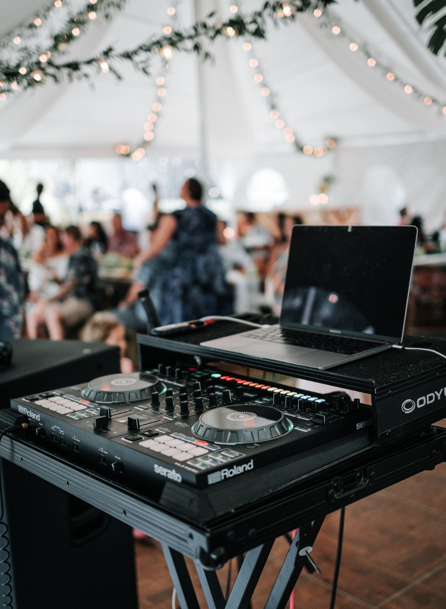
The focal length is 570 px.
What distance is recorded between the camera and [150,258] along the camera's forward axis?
151 inches

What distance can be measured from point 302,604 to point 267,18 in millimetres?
3647

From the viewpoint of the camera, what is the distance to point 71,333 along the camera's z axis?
13.9 feet

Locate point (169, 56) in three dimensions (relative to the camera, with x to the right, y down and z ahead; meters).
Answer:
(-0.38, -1.77, 4.09)

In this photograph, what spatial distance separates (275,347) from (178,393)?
0.21 m

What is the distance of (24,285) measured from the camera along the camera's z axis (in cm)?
358

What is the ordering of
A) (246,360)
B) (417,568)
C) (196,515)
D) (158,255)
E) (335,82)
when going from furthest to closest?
(335,82) → (158,255) → (417,568) → (246,360) → (196,515)

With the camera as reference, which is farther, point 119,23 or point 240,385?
point 119,23

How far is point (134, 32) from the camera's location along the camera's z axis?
4.02 m

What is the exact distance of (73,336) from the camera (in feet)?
13.9

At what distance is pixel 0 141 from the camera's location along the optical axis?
12.8 feet

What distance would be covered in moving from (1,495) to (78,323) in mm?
3040

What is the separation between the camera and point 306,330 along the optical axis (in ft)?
4.16

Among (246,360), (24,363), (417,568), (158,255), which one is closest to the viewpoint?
(246,360)

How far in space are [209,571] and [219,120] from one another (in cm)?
512

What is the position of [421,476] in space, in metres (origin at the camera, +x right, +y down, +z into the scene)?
(0.92, 0.80, 2.66)

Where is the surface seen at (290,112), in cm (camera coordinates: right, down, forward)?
(66, -190, 566)

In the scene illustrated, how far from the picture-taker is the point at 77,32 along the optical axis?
272 cm

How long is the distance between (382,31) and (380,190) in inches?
139

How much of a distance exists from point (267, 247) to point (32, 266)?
2.06 metres

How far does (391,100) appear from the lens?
449cm

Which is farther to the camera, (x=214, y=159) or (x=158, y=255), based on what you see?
(x=214, y=159)
